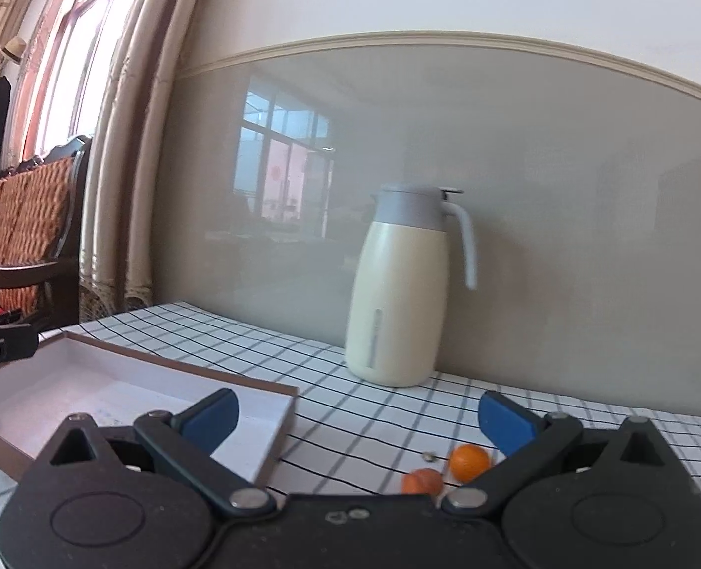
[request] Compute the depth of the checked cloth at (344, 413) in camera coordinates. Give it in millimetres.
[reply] 410 mm
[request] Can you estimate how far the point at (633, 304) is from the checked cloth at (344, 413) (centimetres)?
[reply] 46.4 cm
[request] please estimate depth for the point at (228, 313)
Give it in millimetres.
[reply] 735 mm
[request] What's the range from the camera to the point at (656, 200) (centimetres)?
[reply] 42.0 cm
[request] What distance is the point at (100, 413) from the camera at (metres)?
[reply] 0.306 m
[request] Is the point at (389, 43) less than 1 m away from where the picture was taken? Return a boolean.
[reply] true
